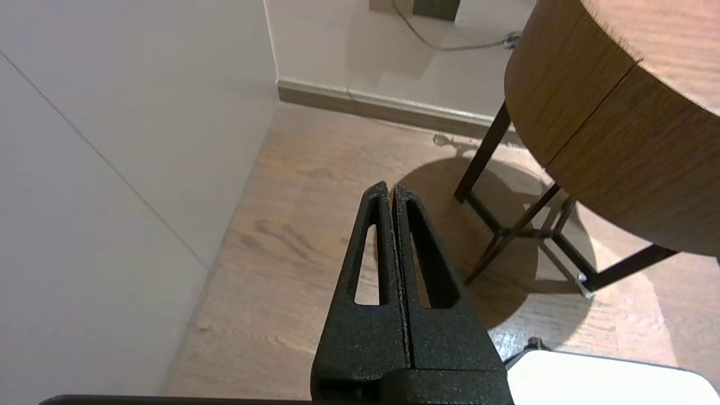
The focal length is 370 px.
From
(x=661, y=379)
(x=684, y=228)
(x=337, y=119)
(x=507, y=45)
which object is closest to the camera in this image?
(x=684, y=228)

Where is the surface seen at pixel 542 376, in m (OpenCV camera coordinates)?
(0.245, 0.228, 0.491)

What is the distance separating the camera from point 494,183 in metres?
0.958

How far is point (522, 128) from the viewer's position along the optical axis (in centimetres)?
43.5

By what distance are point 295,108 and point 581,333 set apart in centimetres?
94.7

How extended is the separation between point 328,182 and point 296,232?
0.166 m

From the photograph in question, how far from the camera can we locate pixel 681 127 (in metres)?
0.295

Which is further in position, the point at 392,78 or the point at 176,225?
the point at 392,78

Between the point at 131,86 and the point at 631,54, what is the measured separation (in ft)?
1.783

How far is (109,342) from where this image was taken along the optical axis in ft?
1.793

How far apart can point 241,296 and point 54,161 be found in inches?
19.72

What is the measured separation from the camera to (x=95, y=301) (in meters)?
0.495

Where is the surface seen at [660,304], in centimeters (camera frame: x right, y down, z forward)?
(66.6, 21.5, 80.9)

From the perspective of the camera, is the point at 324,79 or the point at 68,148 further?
the point at 324,79

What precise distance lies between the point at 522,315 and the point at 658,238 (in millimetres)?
465

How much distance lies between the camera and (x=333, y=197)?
95.4 centimetres

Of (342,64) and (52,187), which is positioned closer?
(52,187)

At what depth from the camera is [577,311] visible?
2.619 feet

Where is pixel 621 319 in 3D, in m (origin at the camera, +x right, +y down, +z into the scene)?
(0.566, 0.244, 0.790)

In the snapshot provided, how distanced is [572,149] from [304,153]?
2.479 ft

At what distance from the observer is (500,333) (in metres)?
0.774

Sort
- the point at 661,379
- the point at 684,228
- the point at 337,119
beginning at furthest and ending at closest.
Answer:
the point at 337,119, the point at 661,379, the point at 684,228

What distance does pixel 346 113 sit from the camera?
1077mm
